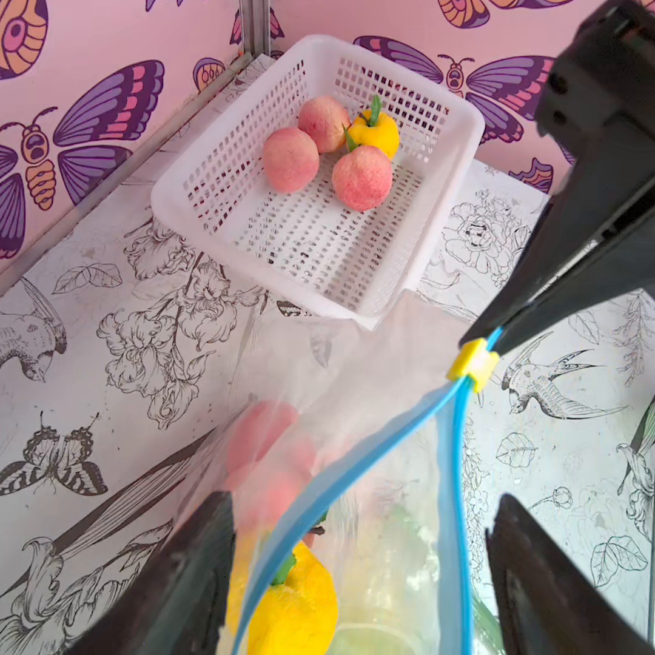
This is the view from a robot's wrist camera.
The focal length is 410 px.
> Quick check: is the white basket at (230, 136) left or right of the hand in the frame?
left
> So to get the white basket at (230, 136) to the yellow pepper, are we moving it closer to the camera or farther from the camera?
closer
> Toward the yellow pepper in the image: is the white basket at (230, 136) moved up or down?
down
